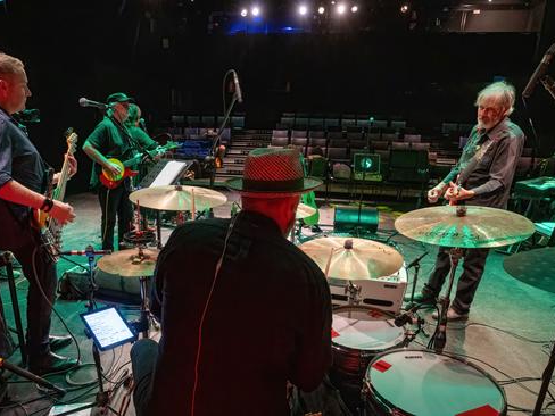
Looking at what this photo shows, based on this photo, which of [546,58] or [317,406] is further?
[317,406]

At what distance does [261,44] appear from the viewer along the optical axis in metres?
14.1

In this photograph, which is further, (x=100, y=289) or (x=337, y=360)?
(x=100, y=289)

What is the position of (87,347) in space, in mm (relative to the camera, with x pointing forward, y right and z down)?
(2973, -1585, 1158)

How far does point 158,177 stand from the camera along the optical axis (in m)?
3.75

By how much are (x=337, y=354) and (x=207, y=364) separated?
1017 mm

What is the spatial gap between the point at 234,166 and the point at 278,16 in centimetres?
792

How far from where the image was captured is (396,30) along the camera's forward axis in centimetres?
1336

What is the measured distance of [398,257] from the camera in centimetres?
219

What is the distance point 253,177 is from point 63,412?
1.99m

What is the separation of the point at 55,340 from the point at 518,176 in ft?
28.3

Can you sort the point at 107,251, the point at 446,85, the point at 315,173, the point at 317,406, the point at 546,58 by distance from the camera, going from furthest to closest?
the point at 446,85, the point at 315,173, the point at 107,251, the point at 317,406, the point at 546,58

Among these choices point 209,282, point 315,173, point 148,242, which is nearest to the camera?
point 209,282

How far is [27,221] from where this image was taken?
2.36m

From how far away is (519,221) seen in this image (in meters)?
2.13

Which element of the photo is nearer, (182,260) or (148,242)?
(182,260)

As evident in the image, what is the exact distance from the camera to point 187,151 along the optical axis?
9204mm

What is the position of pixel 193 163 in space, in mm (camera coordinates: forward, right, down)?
(3920, -915, -490)

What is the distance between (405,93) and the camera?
13.8 m

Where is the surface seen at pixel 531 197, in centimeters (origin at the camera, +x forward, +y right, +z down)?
(558, 389, -17)

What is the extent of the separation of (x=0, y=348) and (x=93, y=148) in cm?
234

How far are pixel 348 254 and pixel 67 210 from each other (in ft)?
5.93

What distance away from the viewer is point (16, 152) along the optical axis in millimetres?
2242
